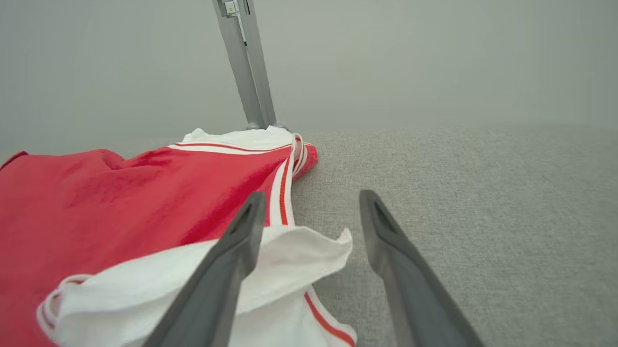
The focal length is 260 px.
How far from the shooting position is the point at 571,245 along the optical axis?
0.154m

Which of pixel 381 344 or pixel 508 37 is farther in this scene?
pixel 508 37

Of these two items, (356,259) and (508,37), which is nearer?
(356,259)

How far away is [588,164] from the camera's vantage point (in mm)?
215

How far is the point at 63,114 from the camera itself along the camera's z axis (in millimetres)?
691

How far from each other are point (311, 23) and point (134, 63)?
0.413 meters

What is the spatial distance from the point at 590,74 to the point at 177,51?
2.646 ft

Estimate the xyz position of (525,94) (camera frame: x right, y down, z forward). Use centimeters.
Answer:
(41.9, -15.3, 50.4)

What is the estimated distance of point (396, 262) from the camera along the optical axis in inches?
3.01

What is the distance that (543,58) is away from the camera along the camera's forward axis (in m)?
0.462

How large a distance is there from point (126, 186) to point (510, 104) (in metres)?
0.653

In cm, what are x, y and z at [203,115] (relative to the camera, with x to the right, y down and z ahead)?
(-26.0, -14.3, 64.0)

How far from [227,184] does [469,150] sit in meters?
0.223

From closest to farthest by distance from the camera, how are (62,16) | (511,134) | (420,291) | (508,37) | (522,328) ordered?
(420,291), (522,328), (511,134), (508,37), (62,16)

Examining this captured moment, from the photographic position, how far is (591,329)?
0.117 metres

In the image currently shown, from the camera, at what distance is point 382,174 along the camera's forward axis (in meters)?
0.224

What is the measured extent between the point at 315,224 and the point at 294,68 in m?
0.434

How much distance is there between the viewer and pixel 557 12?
41.8 cm

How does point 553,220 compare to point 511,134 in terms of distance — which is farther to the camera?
point 511,134

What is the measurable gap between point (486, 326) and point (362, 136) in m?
0.206

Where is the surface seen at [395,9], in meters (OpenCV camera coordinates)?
(0.150, -0.283, 0.449)

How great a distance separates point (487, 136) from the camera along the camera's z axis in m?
0.267

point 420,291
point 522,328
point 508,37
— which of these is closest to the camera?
point 420,291
